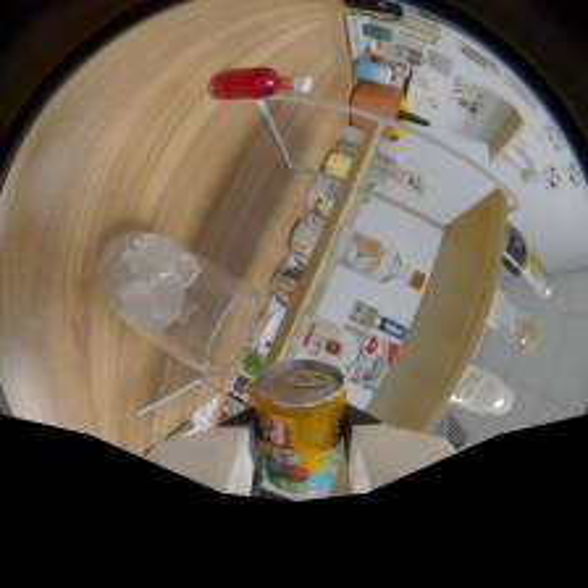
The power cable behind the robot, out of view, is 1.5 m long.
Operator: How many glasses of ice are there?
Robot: One glass.
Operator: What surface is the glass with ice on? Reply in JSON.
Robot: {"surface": "wooden tabletop"}
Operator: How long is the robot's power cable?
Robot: 1.5 m
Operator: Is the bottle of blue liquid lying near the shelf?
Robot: The liquid is red, not blue.
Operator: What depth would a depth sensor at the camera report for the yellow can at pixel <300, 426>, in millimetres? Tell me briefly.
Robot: Looks like 94 mm.
